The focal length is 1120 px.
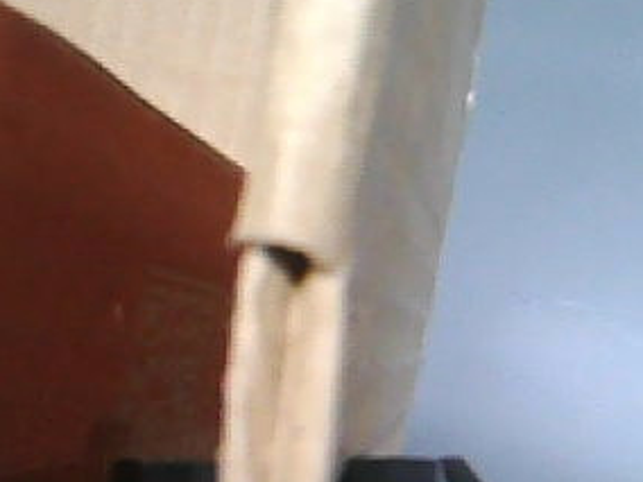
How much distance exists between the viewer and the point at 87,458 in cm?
14.8

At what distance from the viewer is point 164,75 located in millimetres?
266

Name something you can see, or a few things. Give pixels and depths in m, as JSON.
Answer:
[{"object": "box wall", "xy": [358, 73], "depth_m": 0.090}]

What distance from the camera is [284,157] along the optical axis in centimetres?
8.8

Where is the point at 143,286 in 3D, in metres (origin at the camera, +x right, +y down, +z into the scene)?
(-0.025, 0.006, 0.157)

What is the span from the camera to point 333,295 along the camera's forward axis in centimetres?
8.9

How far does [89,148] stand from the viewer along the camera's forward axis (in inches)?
5.32

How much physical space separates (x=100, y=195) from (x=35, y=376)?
25 millimetres

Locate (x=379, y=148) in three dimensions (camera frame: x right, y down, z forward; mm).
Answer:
(5, -8, 101)

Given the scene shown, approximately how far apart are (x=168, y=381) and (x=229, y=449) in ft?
0.277

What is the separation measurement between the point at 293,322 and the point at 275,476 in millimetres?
12

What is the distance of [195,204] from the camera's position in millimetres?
173

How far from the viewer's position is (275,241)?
0.087m

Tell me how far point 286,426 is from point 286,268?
0.013 metres

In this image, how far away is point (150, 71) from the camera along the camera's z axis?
10.52 inches
